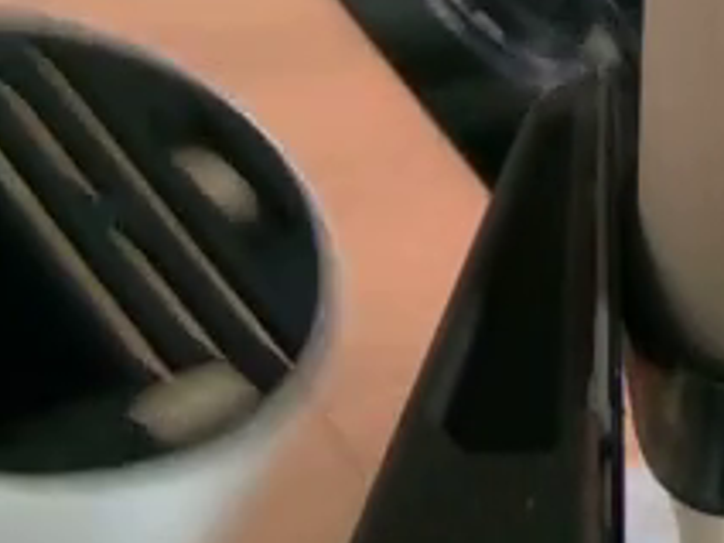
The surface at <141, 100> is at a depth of 0.320 m.
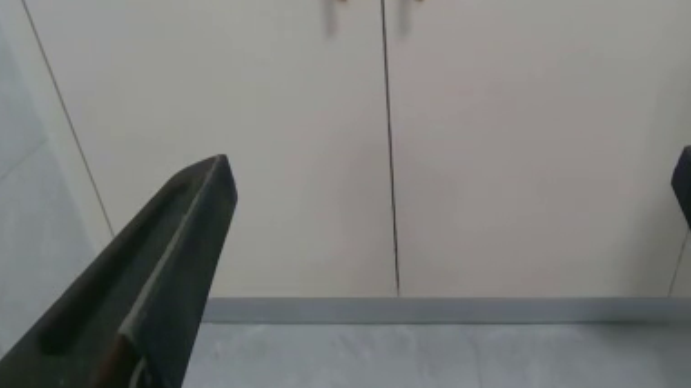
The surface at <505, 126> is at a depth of 0.732 m.
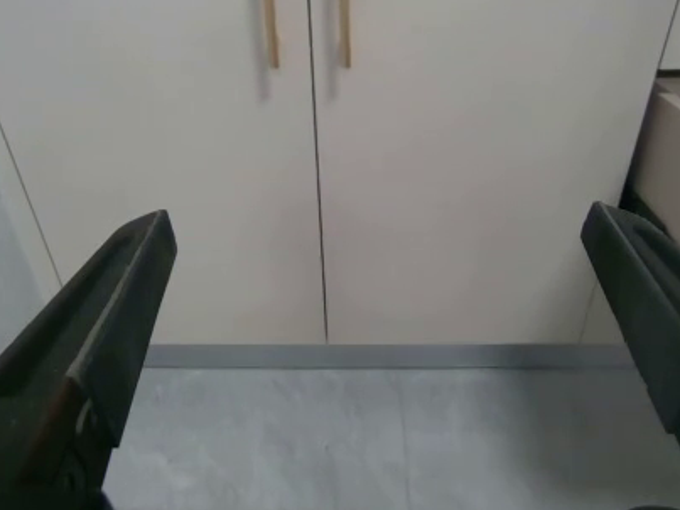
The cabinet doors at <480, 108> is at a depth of 0.685 m.
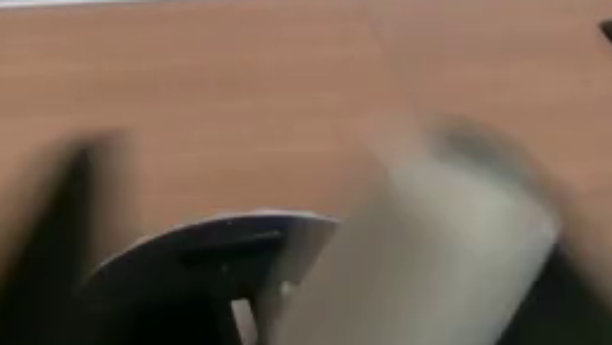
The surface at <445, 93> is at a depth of 0.628 m.
